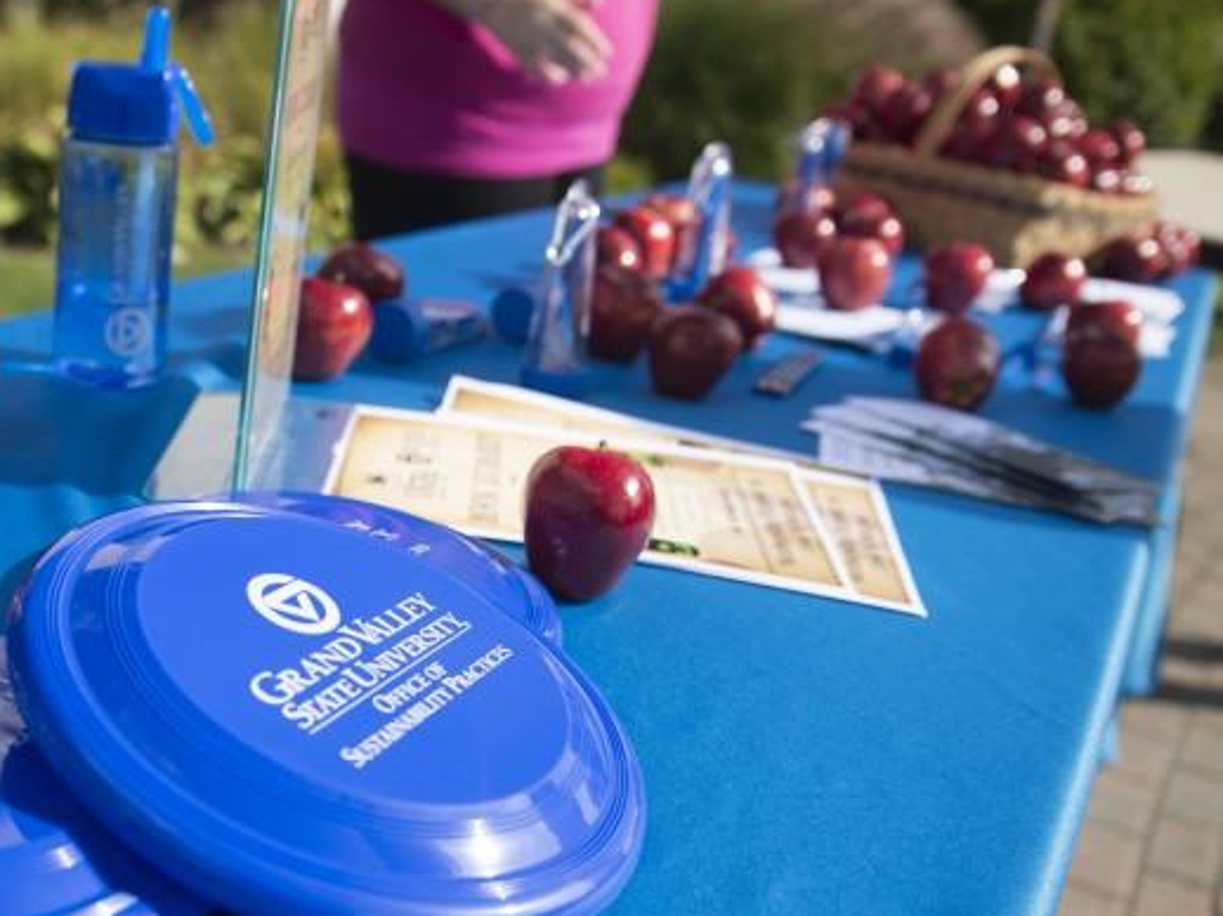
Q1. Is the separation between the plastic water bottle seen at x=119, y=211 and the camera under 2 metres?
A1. yes

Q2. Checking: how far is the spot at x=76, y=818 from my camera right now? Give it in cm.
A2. The estimated depth of the spot at x=76, y=818 from the camera is 68.5 centimetres.

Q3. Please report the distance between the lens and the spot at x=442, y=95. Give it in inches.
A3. In this image, the depth of the spot at x=442, y=95 is roughly 66.0 inches.

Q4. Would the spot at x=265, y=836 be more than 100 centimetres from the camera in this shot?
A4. no

